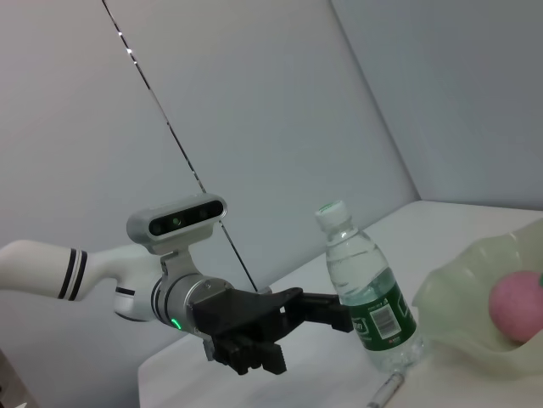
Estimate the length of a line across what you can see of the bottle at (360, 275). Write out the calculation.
True size ≈ 18.0 cm
Edge pixels: (325, 205), (407, 368)
Size in pixels = √((407 - 325)² + (368 - 205)²) = 182 px
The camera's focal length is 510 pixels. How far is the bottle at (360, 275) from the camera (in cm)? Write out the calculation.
Distance = focal length · true size / size in pixels = 510 · 18.0 / 182 = 50.4 cm
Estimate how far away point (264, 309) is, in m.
0.435
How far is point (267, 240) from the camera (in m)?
0.944
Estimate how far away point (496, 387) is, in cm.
43.1
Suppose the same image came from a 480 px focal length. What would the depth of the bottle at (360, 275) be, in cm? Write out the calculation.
Distance = focal length · true size / size in pixels = 480 · 18.0 / 182 = 47.5 cm
